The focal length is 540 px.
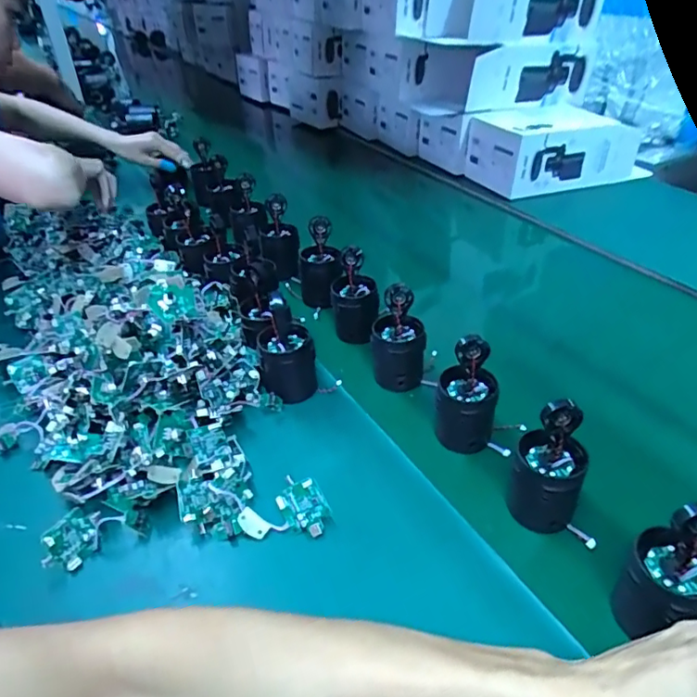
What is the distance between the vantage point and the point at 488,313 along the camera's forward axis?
1.304 m

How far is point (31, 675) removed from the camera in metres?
0.237

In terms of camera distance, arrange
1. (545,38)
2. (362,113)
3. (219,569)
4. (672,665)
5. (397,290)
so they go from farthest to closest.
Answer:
(362,113), (545,38), (397,290), (219,569), (672,665)

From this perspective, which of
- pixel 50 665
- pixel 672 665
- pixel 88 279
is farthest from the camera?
pixel 88 279

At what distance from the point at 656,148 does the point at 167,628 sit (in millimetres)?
1702

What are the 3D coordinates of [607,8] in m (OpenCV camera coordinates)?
(0.730, -0.957, 1.522)

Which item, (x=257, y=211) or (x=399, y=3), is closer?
(x=257, y=211)

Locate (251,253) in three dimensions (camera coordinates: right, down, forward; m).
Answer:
(-0.128, -0.125, 0.712)

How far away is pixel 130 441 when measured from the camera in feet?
1.606

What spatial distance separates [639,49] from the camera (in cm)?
151.0

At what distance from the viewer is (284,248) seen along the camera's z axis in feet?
2.454

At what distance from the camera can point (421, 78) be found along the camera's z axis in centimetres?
114.0

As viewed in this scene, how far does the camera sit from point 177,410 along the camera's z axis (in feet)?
1.678

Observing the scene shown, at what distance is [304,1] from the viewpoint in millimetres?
1464

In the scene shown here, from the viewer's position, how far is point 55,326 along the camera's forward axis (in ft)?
2.018

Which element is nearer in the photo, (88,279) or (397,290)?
(397,290)

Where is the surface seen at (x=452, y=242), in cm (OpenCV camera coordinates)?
(22.8, -23.2, 118.1)

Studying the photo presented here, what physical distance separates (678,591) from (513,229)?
0.803 m

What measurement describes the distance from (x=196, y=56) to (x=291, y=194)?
1474 mm

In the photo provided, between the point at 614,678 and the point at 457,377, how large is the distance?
26.8 centimetres

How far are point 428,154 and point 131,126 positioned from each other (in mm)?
824

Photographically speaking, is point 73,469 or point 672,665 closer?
point 672,665

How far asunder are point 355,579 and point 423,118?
967 mm
